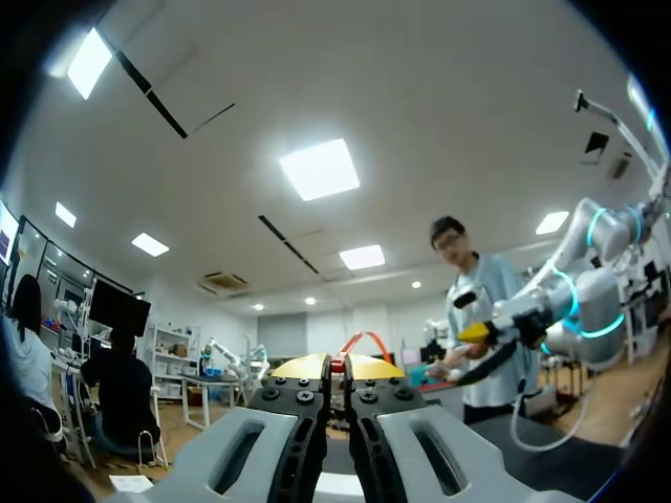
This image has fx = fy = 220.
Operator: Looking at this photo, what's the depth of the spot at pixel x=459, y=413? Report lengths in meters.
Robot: 1.17 m.
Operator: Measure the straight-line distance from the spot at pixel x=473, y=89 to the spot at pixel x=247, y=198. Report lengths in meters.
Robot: ~2.34 m
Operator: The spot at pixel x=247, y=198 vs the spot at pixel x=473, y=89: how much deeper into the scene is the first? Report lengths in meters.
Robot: Around 1.03 m deeper.
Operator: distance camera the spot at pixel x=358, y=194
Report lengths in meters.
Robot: It's 2.23 m away.
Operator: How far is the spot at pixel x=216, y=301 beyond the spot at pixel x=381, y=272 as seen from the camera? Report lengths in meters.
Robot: 0.72 m, approximately.
